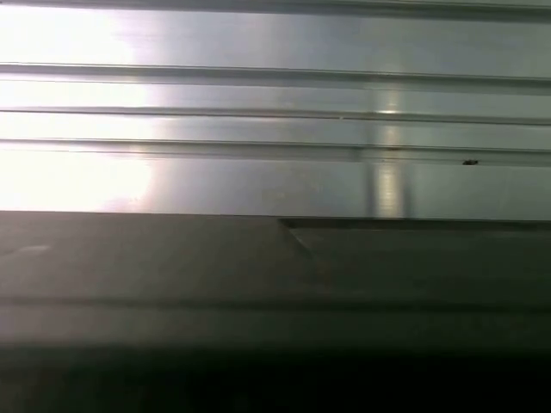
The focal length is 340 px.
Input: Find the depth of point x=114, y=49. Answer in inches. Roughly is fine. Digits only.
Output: 7
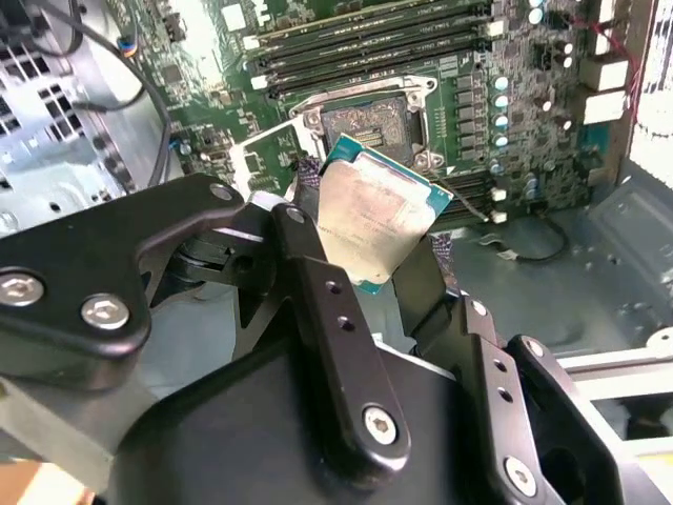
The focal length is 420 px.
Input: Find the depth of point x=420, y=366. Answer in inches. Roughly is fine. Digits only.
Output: 3
